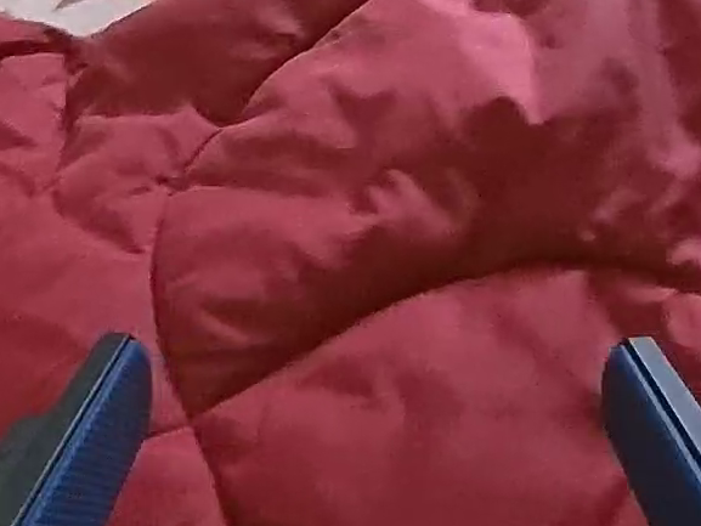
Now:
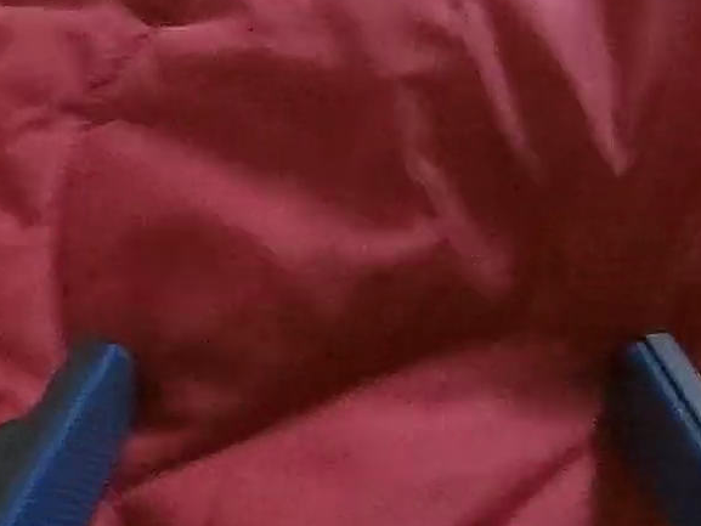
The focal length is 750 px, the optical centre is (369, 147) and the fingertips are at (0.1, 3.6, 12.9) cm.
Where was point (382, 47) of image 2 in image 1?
[383, 125]
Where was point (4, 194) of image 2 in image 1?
[117, 241]
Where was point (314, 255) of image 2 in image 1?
[342, 259]
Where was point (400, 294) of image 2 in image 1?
[408, 289]
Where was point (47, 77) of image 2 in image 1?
[143, 160]
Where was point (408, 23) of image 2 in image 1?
[402, 108]
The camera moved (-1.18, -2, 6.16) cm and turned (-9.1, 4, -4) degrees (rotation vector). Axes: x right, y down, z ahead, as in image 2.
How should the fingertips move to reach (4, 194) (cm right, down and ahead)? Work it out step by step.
Same point in image 1: (117, 241)
Lens distortion: significant, but it mostly cancels in the depth
Corrected for the turn = (117, 241) rotated by (9.1, -4, 4) degrees = (57, 102)
Shift in y = 102 - 194 = -92 px
Pixels from centre = 102 - 147 = -45 px
Depth = (focal length * move down - pixels from centre * move ahead) / shift = (750 * (-2) - (-45) * 6.16) / (-92) = (-1500 - (-277.2)) / (-92) = -1222.8 / (-92) = 13.3 cm
Right of the camera ≈ -7.1 cm
Down from the camera ≈ 0.9 cm
From the fingertips = (right, down, depth) - fingertips = (-7.1, 0.9, 13.3) - (0.1, 3.6, 12.9) = (-7.2, -2.7, 0.4) cm
Would closing now pinch that exact spot? no
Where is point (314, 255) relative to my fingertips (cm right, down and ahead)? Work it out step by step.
Same point in image 1: (342, 259)
Lens distortion: small
Corrected for the turn = (342, 259) rotated by (9.1, -4, 4) degrees = (286, 135)
Shift in y = 135 - 255 = -120 px
Pixels from centre = 135 - 147 = -12 px
Depth = (focal length * move down - pixels from centre * move ahead) / shift = (750 * (-2) - (-12) * 6.16) / (-120) = (-1500 - (-73.92)) / (-120) = -1426.08 / (-120) = 11.9 cm
Right of the camera = (x - centre x) * depth / focal length = (314 - 369) * 11.9 / 750 = -0.9 cm
Down from the camera = (y - centre y) * depth / focal length = (255 - 147) * 11.9 / 750 = 1.7 cm
From the fingertips = (right, down, depth) - fingertips = (-0.9, 1.7, 11.9) - (0.1, 3.6, 12.9) = (-1.0, -1.9, -1.0) cm
Would closing now pinch that exact spot? no
